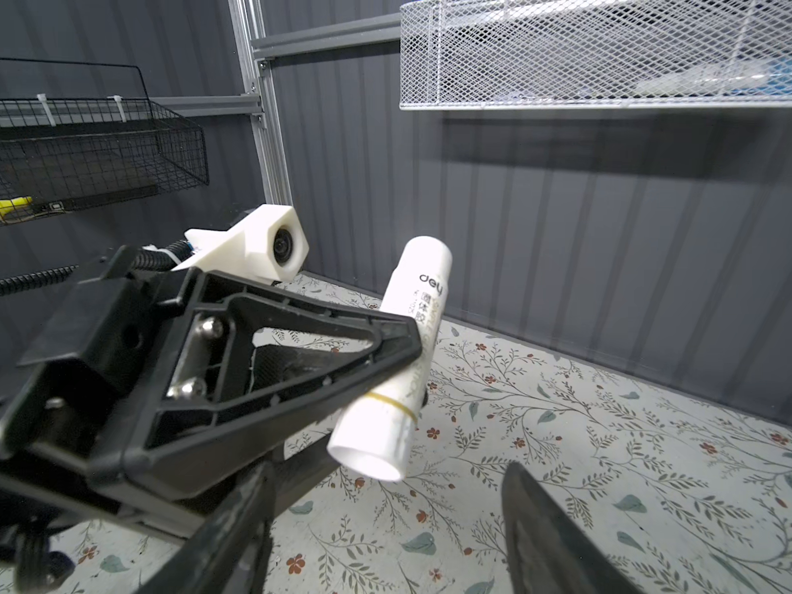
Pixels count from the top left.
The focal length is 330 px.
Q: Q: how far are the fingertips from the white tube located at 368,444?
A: 10 mm.
